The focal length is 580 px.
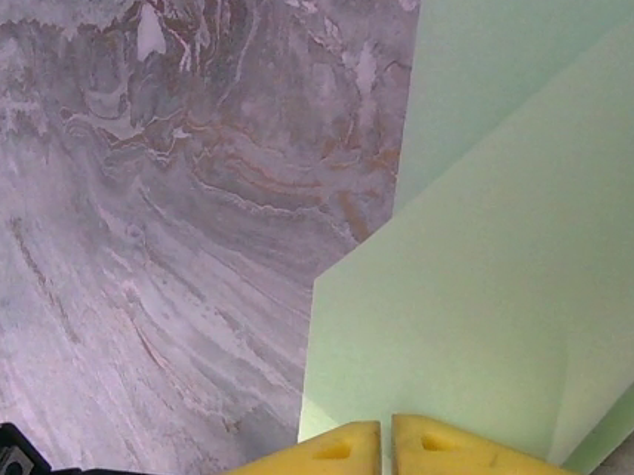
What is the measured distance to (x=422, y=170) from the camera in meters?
0.107

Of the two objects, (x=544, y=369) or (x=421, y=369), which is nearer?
(x=544, y=369)

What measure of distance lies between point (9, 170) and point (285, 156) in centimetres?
28.1

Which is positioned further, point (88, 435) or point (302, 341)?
point (88, 435)

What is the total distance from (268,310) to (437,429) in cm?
8.0

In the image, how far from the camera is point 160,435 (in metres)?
0.227

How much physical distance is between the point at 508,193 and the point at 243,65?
0.087 meters

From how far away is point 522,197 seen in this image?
90 mm

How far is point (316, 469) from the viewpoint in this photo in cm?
7.3

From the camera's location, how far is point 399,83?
0.363ft

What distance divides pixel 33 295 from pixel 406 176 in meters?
0.305

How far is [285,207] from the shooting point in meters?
0.145

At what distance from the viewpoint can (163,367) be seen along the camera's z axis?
0.217m

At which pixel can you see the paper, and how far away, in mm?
(572, 241), 84 mm

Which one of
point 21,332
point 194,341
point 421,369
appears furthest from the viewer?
point 21,332

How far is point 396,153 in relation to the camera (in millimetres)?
114

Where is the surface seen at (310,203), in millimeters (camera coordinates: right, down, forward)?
(-1, -8, 137)

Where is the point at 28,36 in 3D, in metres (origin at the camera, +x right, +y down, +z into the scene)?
(-0.142, -0.100, 0.301)
